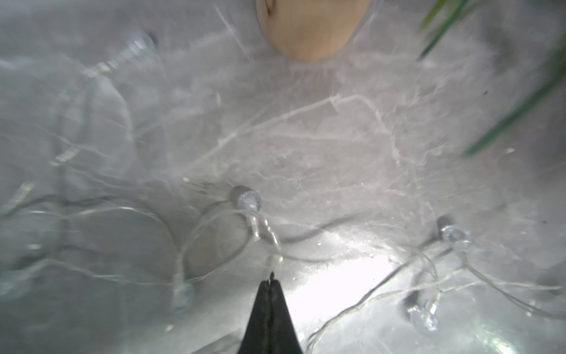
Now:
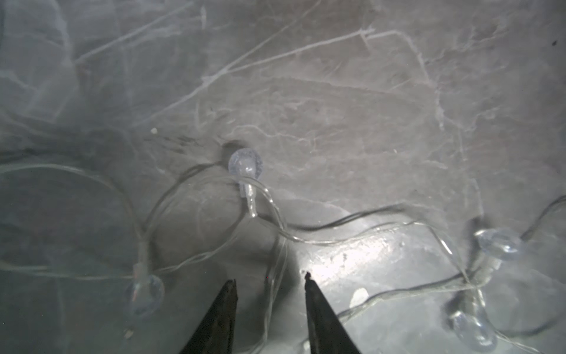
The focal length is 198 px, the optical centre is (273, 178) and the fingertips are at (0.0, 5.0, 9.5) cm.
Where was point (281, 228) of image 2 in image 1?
[278, 246]
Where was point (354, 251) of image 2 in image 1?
[334, 262]
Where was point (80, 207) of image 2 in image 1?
[137, 235]
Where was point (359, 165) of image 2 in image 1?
[334, 195]
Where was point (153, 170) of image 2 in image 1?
[185, 207]
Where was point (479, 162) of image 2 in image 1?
[431, 188]
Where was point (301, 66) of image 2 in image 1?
[287, 126]
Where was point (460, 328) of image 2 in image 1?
[415, 319]
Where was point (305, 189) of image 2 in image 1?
[294, 216]
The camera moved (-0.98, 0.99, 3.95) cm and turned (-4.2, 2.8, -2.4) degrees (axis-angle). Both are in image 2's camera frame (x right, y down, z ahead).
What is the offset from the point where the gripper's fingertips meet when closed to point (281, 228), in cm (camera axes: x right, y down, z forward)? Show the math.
Match in image 1: (278, 246)
Lens distortion: small
Corrected for the turn = (278, 246) rotated by (4.2, -2.8, 2.4) degrees = (266, 230)
Shift in x = 266 − 281 = -15 px
Pixels from centre = 266 − 273 = -7 px
Depth = (focal length × move right − pixels from centre × move ahead) ÷ shift = (198 × (-0.98) − (-7) × 3.95) ÷ (-15) = (-194.04 − (-27.65)) ÷ (-15) = -166.39 ÷ (-15) = 11.1 cm
Right of the camera ≈ 0.5 cm
Down from the camera ≈ 2.6 cm
Offset = (right, down, depth) − fingertips = (0.5, 2.6, 11.1) − (0.0, 5.0, 9.5) = (0.5, -2.4, 1.6) cm
Would closing now pinch that exact spot? no
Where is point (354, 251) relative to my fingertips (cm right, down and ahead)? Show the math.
Match in image 1: (334, 262)
Lens distortion: small
Corrected for the turn = (334, 262) rotated by (4.2, -2.8, 2.4) degrees = (319, 247)
Shift in x = 319 − 354 = -35 px
Pixels from centre = 319 − 273 = 46 px
Depth = (focal length × move right − pixels from centre × move ahead) ÷ shift = (198 × (-0.98) − 46 × 3.95) ÷ (-35) = (-194.04 − 181.7) ÷ (-35) = -375.74 ÷ (-35) = 10.7 cm
Right of the camera ≈ 4.4 cm
Down from the camera ≈ 3.7 cm
Offset = (right, down, depth) − fingertips = (4.4, 3.7, 10.7) − (0.0, 5.0, 9.5) = (4.4, -1.3, 1.2) cm
Would closing now pinch that exact spot? no
